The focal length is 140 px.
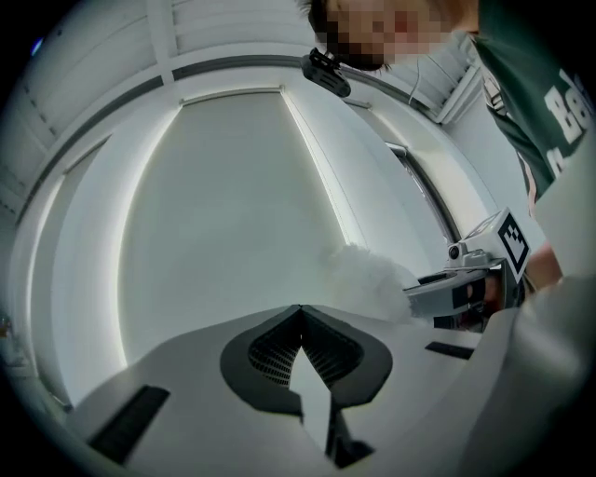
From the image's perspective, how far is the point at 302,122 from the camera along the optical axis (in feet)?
1.887

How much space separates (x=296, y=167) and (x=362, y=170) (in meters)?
0.259

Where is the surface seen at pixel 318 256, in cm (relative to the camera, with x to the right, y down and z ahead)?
(5.7, 5.1, 38.0)

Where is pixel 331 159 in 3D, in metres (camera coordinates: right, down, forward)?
(0.112, -0.267, 0.435)

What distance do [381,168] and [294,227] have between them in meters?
0.268

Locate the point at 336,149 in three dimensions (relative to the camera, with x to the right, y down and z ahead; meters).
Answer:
(0.123, -0.284, 0.398)

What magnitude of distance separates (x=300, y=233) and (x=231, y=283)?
0.744 feet

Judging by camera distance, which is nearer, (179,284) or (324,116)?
(179,284)

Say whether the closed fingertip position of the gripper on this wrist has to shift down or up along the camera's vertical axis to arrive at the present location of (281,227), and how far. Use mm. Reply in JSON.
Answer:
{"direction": "up", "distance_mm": 83}

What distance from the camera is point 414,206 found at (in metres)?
0.238

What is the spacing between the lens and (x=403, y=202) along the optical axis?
23.7cm

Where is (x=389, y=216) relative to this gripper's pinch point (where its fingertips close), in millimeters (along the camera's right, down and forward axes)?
(189, -100, 160)

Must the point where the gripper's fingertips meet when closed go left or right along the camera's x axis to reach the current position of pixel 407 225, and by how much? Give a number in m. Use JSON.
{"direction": "right", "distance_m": 0.204}

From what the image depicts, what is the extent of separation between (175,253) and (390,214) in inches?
21.84

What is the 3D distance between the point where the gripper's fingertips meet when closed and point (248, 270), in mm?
268

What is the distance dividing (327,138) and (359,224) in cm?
32.6

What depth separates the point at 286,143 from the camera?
538 mm

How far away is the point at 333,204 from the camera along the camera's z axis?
451 mm

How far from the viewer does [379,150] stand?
0.295 meters

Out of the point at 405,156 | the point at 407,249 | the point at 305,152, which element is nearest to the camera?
the point at 407,249

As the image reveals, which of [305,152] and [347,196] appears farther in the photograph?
[305,152]

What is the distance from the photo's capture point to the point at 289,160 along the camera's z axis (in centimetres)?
49.9

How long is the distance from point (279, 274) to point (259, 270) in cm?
5.3

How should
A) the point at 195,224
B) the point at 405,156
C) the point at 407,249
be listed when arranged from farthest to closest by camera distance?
1. the point at 405,156
2. the point at 195,224
3. the point at 407,249

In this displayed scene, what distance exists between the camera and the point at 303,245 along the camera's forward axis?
385 millimetres

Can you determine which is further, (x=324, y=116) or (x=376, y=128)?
(x=376, y=128)

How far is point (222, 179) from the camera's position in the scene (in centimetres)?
43.0
